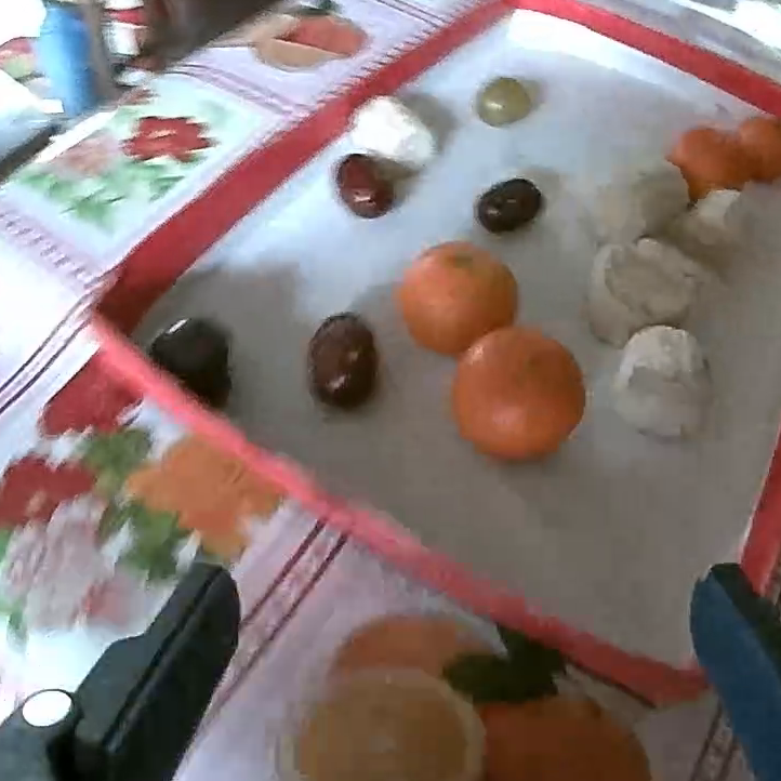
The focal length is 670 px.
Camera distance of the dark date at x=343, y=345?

0.188 m

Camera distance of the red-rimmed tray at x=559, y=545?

0.177 m

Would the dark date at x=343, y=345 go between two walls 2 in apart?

Yes

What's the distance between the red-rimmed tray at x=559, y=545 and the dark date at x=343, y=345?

0.083 m

